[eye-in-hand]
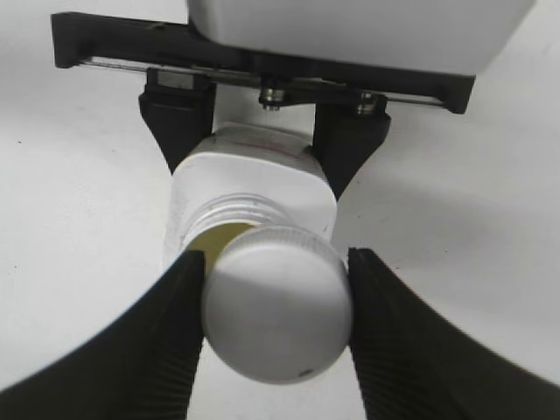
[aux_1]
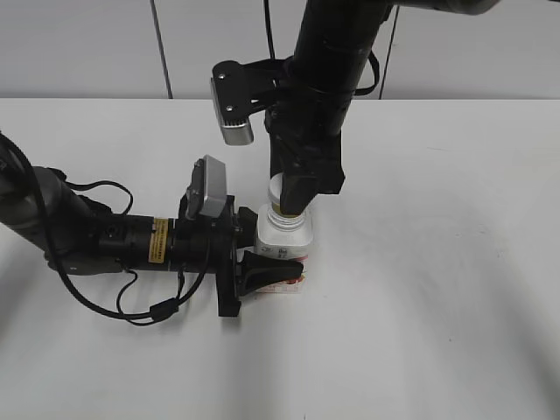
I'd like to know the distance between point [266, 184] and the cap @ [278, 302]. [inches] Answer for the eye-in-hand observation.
1.8 inches

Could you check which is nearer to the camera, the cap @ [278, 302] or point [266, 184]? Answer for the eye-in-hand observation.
the cap @ [278, 302]

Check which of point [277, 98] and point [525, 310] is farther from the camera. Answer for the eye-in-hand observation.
point [525, 310]

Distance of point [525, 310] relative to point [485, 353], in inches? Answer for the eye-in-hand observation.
8.7 inches

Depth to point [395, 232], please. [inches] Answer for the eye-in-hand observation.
9.9 inches

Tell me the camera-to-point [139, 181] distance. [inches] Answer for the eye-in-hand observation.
9.6 inches

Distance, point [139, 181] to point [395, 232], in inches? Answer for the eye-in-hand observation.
5.9 inches

